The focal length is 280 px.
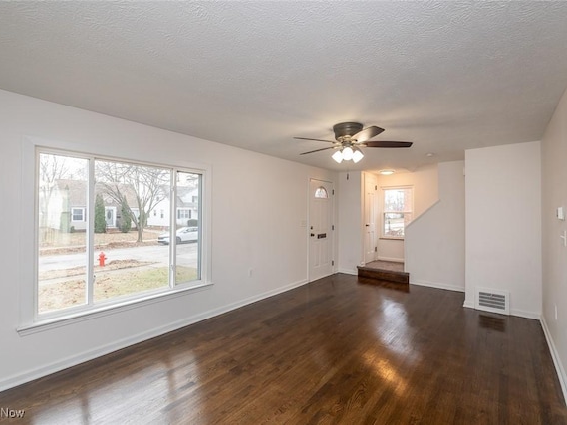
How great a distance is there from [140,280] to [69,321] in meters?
0.78

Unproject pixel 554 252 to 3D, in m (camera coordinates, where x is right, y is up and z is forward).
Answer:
(2.82, -0.41, 2.86)

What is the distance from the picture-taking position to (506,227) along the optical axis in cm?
405

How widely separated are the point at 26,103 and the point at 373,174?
651 cm

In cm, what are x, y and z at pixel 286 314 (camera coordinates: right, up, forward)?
(5, -148, 405)

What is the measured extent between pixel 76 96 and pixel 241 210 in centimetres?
247

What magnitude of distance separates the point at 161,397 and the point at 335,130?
2.96m

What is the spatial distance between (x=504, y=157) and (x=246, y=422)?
4678 mm

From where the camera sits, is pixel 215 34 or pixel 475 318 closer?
pixel 215 34

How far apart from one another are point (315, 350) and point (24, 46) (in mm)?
3400

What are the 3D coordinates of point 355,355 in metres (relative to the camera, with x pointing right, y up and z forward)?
(0.74, -1.47, 2.85)

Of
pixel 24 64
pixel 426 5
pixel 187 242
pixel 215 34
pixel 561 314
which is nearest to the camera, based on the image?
pixel 426 5

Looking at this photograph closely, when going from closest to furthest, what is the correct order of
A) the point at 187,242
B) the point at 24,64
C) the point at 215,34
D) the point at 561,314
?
the point at 215,34 → the point at 24,64 → the point at 561,314 → the point at 187,242

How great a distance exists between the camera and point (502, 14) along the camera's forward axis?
1387mm

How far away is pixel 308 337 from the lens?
3279mm

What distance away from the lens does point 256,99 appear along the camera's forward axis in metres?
2.48

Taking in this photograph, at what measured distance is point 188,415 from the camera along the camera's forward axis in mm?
2030

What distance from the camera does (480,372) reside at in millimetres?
2534

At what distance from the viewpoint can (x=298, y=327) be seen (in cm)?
356

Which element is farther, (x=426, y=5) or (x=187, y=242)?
(x=187, y=242)

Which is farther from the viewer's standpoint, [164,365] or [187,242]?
[187,242]

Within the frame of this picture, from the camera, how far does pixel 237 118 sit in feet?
9.88

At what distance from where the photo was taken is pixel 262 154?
4.77 metres
